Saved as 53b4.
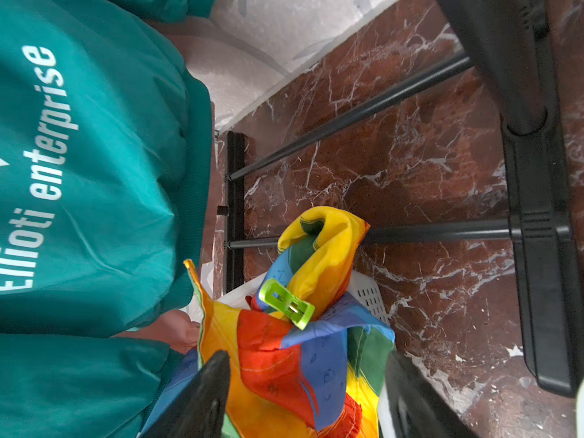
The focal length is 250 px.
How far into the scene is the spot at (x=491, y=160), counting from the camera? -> 23.3 centimetres
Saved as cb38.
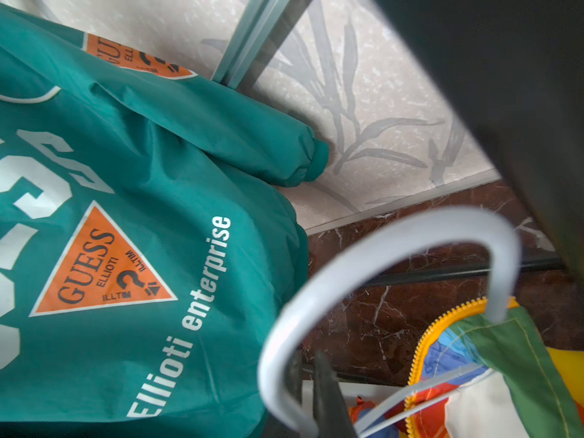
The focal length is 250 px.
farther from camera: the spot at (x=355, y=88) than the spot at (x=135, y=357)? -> Yes
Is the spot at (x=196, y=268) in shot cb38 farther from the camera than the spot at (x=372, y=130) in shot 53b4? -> No
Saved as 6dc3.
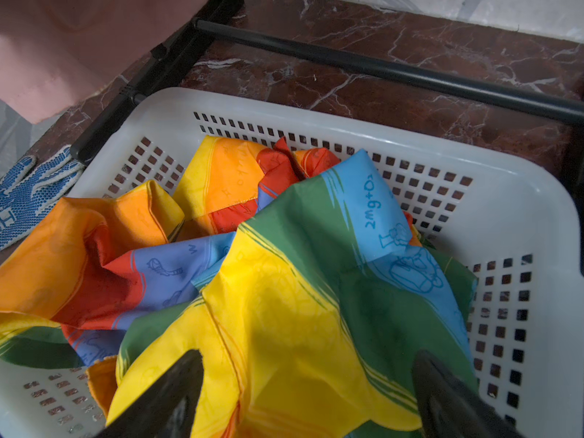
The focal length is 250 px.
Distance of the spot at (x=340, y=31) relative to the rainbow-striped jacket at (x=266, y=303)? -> 41.2 centimetres
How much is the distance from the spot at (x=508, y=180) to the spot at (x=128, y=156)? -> 30.9 centimetres
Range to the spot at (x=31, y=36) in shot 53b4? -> 20.1 centimetres
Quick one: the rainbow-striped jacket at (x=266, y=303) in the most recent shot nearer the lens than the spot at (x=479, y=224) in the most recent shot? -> Yes
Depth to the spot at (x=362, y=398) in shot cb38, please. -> 30.6 centimetres
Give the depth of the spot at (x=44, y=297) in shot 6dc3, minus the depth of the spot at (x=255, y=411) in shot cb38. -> -10.7 centimetres
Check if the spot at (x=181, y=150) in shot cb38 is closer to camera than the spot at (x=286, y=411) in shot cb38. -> No
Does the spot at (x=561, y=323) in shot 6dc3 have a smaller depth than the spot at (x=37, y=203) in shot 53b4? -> Yes
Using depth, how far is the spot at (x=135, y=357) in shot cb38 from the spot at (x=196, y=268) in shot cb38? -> 8.5 centimetres
